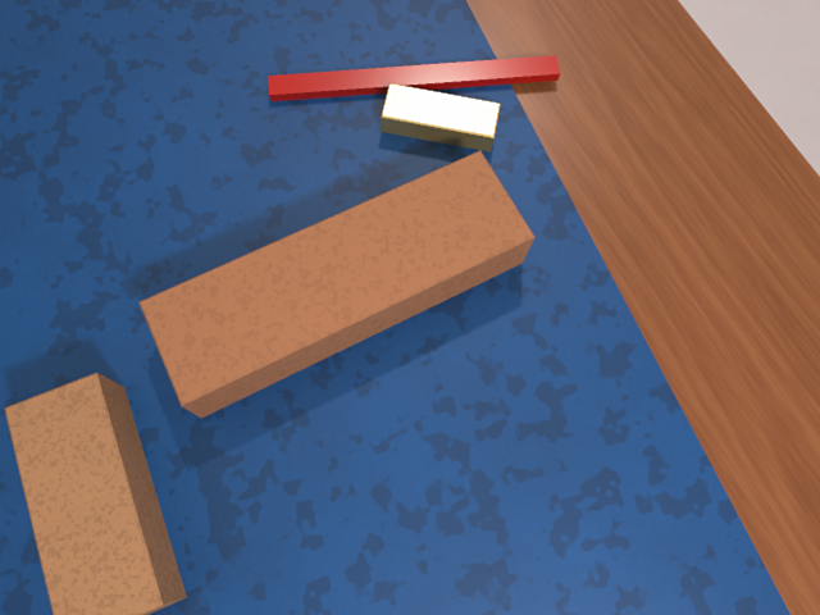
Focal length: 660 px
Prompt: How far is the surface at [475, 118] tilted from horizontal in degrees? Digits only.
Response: 0

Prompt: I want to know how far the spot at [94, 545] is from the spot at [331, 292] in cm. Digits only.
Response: 11.7

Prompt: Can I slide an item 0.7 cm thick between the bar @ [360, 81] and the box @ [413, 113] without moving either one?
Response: Nope.

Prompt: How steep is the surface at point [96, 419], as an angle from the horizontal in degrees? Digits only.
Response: 0

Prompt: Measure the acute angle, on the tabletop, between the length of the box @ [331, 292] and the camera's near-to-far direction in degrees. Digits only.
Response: 59

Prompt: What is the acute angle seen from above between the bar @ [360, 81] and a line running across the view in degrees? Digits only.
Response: 6

